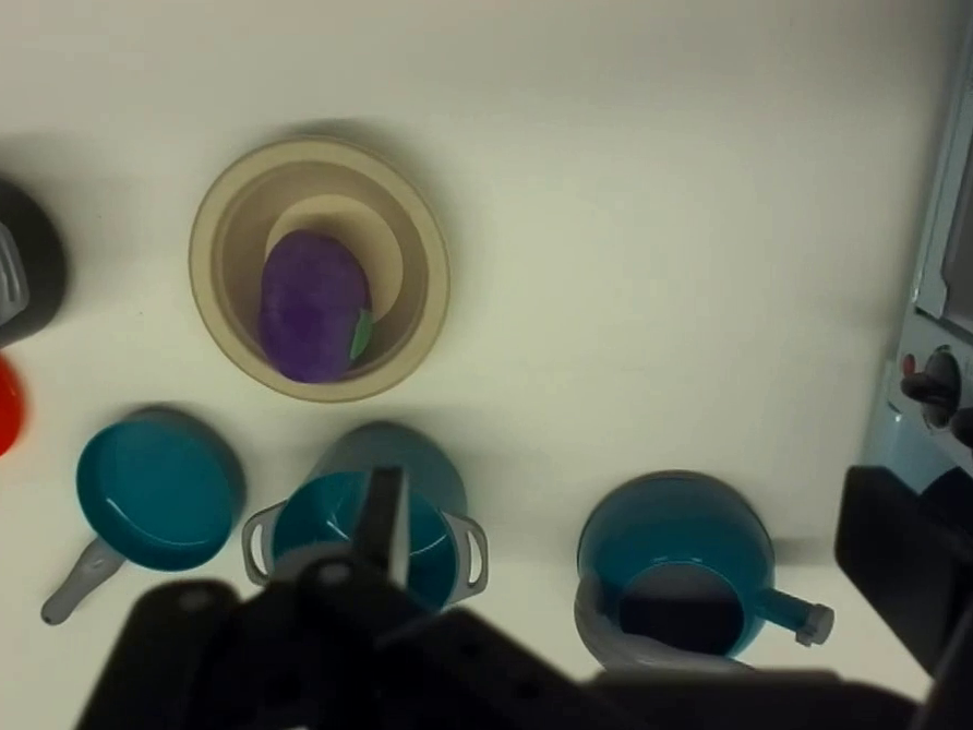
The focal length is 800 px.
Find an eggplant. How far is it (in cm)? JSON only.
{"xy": [313, 304], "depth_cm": 44.5}
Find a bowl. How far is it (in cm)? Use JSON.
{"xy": [423, 272], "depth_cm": 47.2}
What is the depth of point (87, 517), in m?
0.556
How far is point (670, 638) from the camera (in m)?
0.486
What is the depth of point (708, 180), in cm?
46.0
